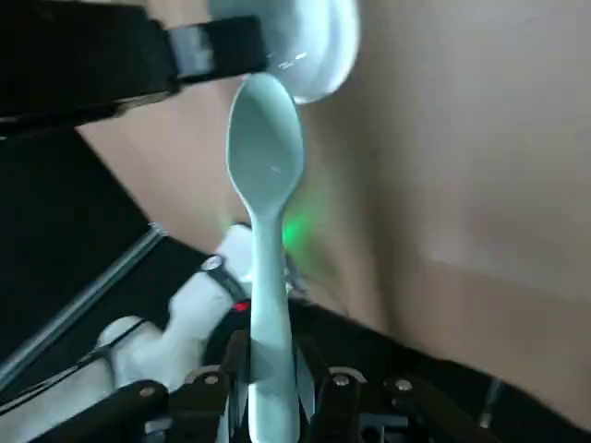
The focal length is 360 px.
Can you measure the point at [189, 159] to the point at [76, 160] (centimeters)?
Roughly 71.1 cm.
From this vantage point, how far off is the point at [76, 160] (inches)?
It's about 47.6 in away.
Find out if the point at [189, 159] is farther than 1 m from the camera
No.
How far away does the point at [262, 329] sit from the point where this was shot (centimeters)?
The point at [262, 329] sits about 13.9 cm away.
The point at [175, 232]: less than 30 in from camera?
No.
